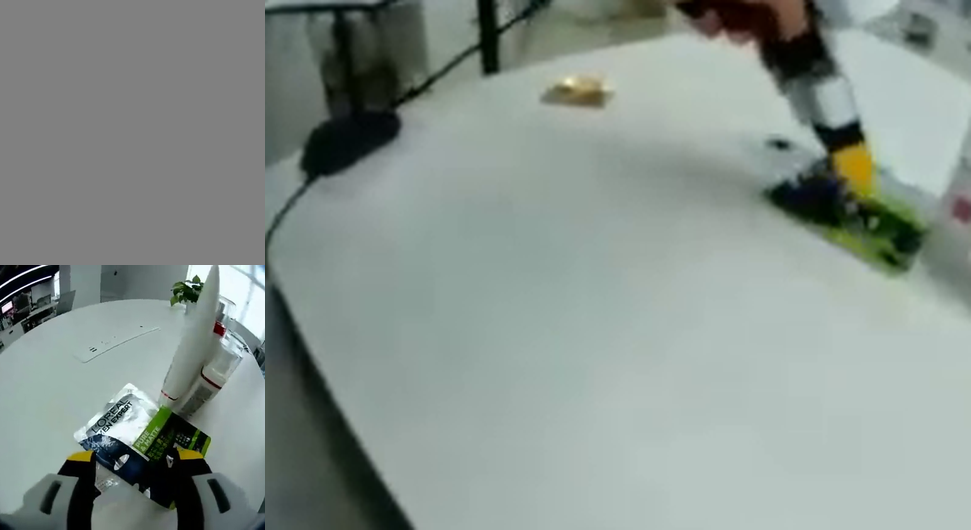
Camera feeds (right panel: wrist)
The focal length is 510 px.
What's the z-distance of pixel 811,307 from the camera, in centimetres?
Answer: Pixel 811,307 sits about 27.9 centimetres away.
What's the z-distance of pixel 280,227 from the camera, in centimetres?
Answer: Pixel 280,227 sits about 33.3 centimetres away.
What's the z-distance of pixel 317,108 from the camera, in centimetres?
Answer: Pixel 317,108 sits about 152.3 centimetres away.
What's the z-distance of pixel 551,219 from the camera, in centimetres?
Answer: Pixel 551,219 sits about 33.2 centimetres away.
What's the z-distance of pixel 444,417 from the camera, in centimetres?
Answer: Pixel 444,417 sits about 21.5 centimetres away.
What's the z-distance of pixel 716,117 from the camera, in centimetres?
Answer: Pixel 716,117 sits about 47.4 centimetres away.
